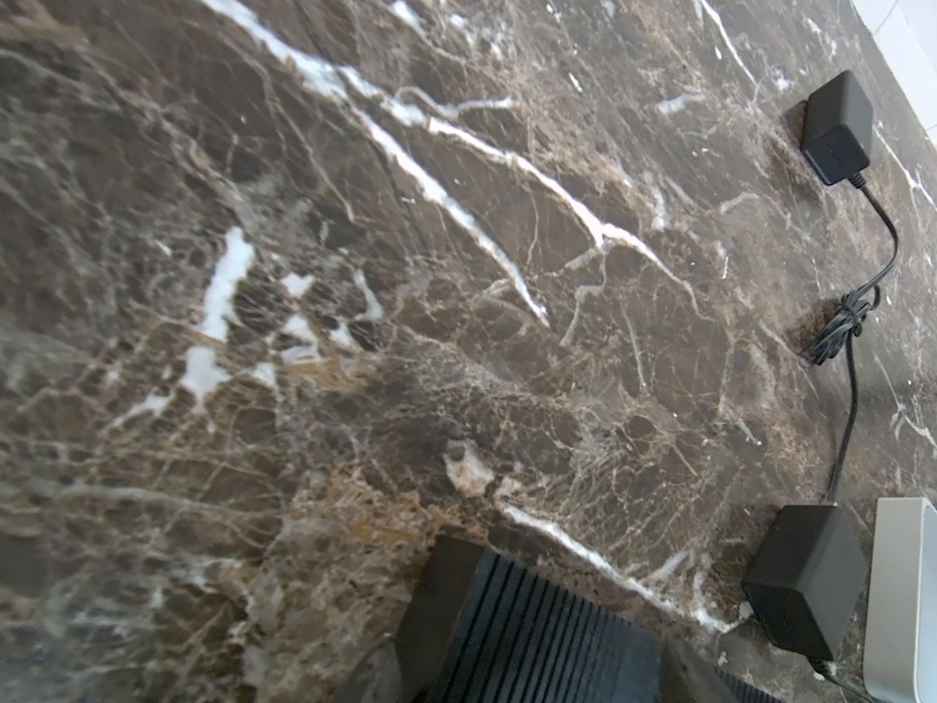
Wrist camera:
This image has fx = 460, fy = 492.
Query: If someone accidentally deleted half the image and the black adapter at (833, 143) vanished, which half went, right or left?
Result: right
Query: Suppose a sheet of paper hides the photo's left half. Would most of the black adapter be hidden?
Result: no
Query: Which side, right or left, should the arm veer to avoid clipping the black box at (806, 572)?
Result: left
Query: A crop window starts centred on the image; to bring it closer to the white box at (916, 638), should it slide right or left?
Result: right
